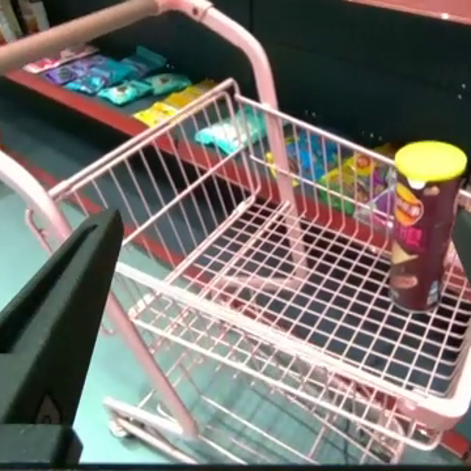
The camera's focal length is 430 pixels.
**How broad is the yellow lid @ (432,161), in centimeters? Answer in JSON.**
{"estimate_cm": 7}

